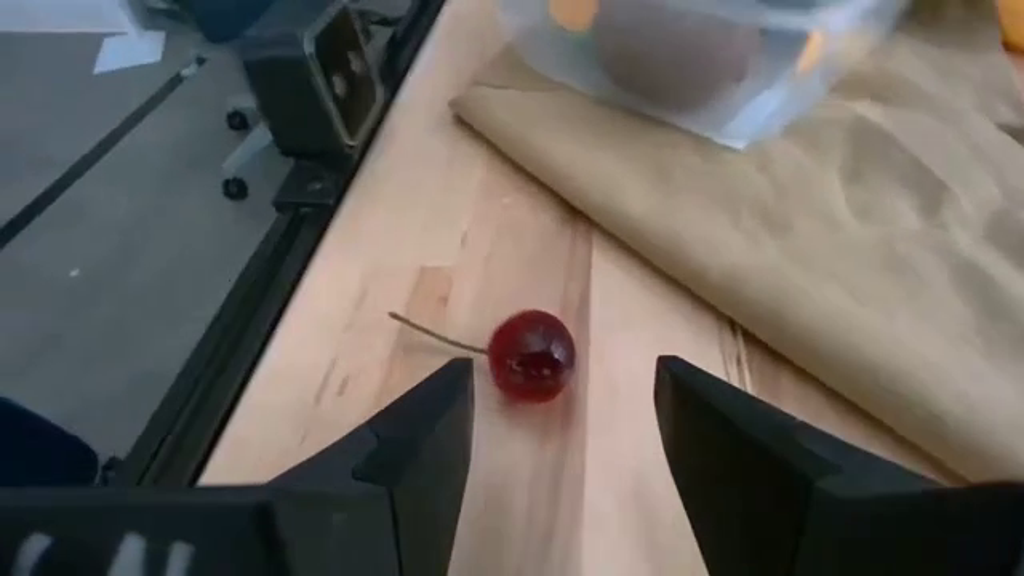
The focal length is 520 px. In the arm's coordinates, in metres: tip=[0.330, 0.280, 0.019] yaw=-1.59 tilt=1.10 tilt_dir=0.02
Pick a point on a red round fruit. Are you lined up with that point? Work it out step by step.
Red round fruit: pixel (532, 349)
Spot straight below the gripper: (573, 441)
Error right in the picture ≈ -0.008 m
Error up in the picture ≈ 0.015 m
Picture right, in the arm's axes = (cos(yaw), sin(yaw)) = (cos(-1.59), sin(-1.59)) = (-0.019, -1.000)
Picture up, in the arm's axes = (-sin(yaw), cos(yaw)) = (1.000, -0.019)
Move = error right × picture right + error up × picture up = -0.008 × (-0.019, -1.000) + 0.015 × (1.000, -0.019) = (0.015, 0.008) m
Goal = tip + move = (0.330, 0.280) + (0.015, 0.008) = (0.345, 0.288) m
Distance to move = √(0.015² + 0.008²) = 0.017 m
Lined up (within 0.02 m)? 0.017 < 0.02, so yes
